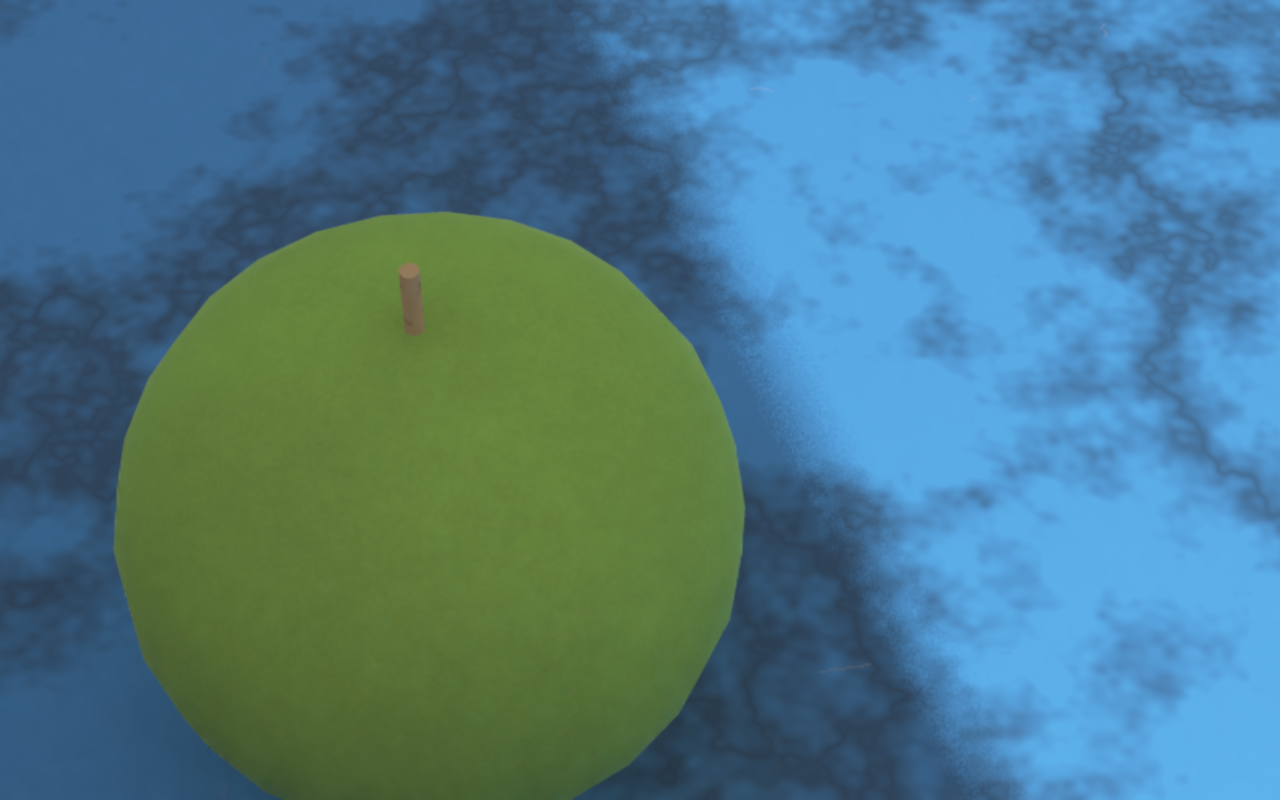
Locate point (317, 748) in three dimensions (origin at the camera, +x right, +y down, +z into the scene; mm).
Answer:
(-39, 42, 294)

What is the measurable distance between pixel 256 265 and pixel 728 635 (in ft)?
0.302

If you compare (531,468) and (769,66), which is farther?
(769,66)

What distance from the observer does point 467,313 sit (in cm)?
29.7

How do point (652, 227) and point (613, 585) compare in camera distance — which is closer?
point (613, 585)

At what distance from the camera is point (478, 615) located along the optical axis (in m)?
0.285

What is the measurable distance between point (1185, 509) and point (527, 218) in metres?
0.121

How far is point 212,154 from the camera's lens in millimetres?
424

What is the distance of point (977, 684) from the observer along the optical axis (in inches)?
13.94

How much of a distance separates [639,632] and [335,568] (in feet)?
0.126

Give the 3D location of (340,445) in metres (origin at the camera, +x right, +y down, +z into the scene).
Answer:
(-0.035, 0.005, 0.287)

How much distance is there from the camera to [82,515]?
373mm

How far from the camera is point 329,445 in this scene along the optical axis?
0.287 m

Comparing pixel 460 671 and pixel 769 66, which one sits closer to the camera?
pixel 460 671

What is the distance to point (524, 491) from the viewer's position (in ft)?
0.942

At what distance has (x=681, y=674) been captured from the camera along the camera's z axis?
1.013ft

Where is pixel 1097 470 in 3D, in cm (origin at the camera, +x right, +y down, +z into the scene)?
(7.2, 1.1, 38.0)

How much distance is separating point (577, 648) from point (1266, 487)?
137 mm

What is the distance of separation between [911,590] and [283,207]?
129 mm

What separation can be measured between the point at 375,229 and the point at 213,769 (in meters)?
0.085

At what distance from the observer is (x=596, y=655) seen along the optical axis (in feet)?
0.962
